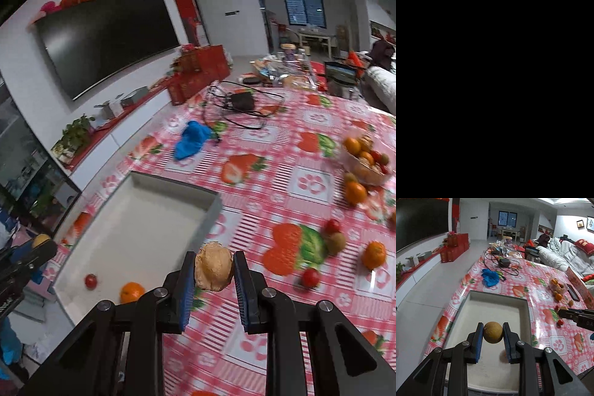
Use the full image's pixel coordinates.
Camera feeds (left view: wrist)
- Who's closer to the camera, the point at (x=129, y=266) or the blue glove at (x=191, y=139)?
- the point at (x=129, y=266)
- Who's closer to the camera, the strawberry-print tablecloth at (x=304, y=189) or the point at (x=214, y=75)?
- the strawberry-print tablecloth at (x=304, y=189)
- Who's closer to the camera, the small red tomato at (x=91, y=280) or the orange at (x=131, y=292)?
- the orange
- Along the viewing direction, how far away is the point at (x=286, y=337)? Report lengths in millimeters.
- 44 millimeters
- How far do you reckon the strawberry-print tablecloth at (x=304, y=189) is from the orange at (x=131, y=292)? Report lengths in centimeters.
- 28.8 centimeters
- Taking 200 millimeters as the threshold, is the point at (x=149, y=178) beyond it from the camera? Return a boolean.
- true
